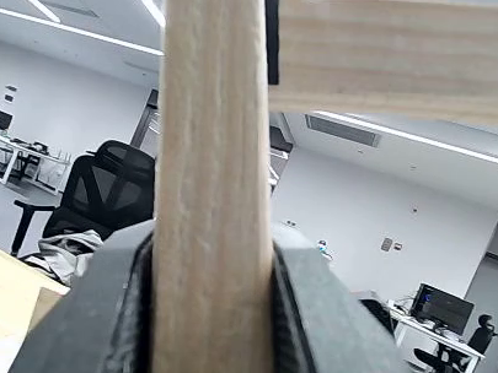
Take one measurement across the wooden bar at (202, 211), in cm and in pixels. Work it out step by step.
Real size ≈ 2.2 cm
Edges: (158, 211), (267, 211)
Apparent size = 267 - 158 = 109 px
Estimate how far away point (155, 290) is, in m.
0.070
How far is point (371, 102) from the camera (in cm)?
11.3
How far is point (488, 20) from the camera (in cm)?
11.5
